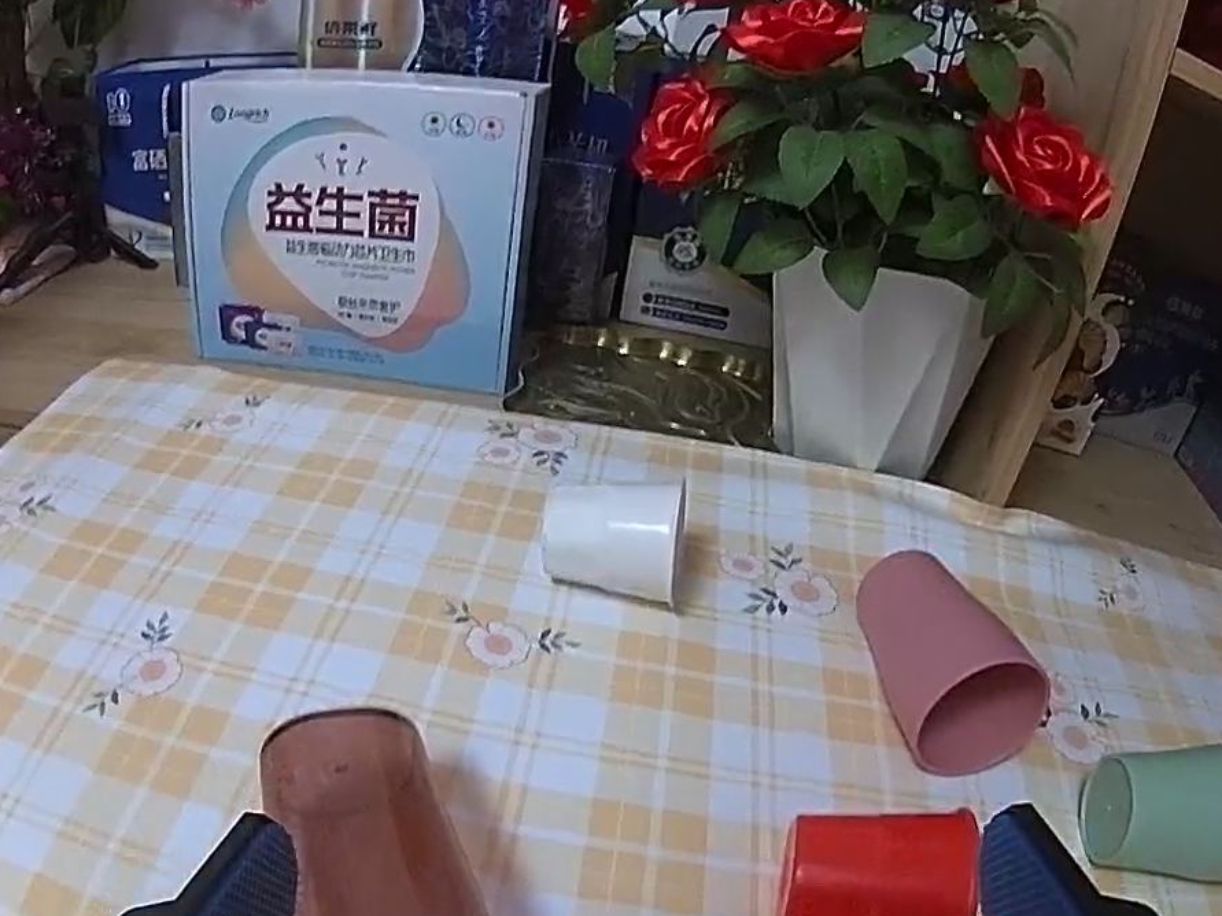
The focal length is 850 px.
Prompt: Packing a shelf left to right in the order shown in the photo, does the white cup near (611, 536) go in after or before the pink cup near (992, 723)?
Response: before

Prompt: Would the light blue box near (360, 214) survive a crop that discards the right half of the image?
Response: yes

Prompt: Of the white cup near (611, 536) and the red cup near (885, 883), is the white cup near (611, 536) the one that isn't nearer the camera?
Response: yes

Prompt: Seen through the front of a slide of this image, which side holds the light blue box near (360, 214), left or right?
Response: left

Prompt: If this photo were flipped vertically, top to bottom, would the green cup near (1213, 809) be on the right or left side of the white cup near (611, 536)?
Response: right

